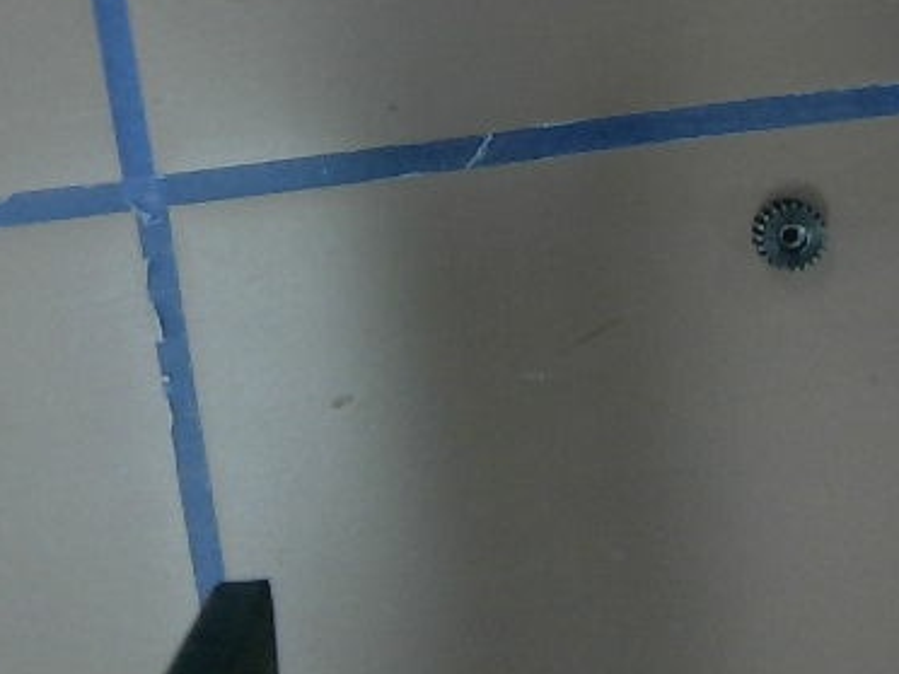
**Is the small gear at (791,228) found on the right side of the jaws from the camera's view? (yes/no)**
Yes.

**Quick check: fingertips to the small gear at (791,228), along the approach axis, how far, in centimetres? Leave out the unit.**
19.2

